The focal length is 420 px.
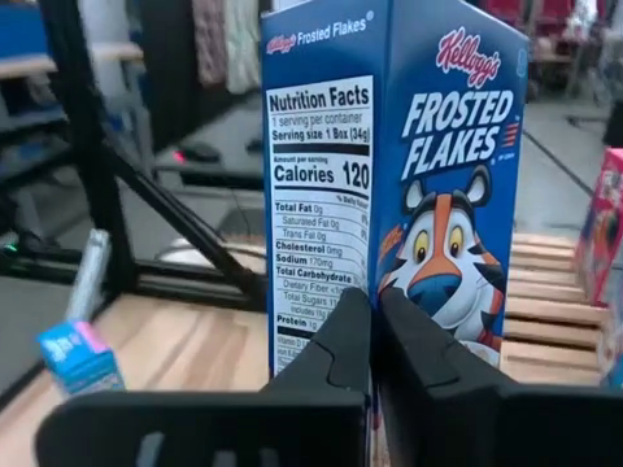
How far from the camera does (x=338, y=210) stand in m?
0.105

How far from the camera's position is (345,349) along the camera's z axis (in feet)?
0.232

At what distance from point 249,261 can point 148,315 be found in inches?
7.17

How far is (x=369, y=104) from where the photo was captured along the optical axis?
0.095 metres

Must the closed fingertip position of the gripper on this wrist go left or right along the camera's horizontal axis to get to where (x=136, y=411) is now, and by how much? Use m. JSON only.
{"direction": "left", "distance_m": 0.028}

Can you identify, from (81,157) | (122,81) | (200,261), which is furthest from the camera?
(122,81)

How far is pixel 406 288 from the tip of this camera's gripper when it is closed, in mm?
13

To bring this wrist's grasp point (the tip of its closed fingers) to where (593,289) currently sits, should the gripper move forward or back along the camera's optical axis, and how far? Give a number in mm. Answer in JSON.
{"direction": "forward", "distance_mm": 240}

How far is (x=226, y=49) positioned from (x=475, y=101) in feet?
13.260

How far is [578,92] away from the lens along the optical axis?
4.708m

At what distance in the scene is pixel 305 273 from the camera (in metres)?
0.113

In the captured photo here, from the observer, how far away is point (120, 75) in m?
2.790

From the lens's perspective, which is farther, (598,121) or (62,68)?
(598,121)

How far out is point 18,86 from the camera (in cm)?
226.7

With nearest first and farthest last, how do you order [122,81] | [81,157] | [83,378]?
[83,378]
[81,157]
[122,81]

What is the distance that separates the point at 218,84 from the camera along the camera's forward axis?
3.745 meters

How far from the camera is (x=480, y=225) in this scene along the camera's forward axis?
0.126 metres

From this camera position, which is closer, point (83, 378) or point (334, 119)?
point (334, 119)

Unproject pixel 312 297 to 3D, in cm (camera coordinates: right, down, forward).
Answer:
(0.0, 1.7, 11.3)

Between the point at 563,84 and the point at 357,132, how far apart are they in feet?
19.013

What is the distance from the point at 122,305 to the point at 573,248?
1.964ft

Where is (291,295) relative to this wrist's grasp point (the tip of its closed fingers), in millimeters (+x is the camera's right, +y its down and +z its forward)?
(-19, -2, 9)

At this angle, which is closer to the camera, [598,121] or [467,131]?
[467,131]

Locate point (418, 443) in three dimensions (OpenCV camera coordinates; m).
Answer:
(0.018, 0.035, 0.068)

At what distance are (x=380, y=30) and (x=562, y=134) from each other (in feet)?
17.013

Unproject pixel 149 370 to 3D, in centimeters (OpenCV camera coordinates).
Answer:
(-19.7, 16.7, 51.2)

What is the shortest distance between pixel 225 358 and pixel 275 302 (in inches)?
17.40
